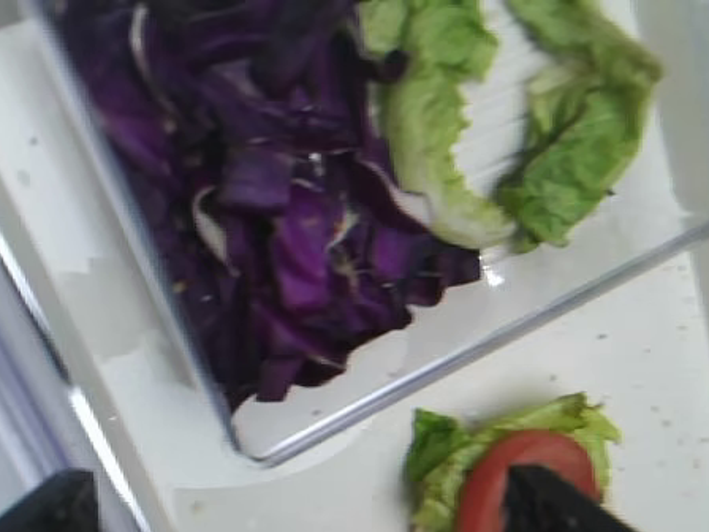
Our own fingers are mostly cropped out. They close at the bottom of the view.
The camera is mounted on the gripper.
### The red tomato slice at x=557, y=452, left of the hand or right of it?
right

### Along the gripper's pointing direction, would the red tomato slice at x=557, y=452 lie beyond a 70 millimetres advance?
yep

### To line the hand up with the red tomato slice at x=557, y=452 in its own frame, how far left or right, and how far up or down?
right: 89 millimetres; down: 61 millimetres

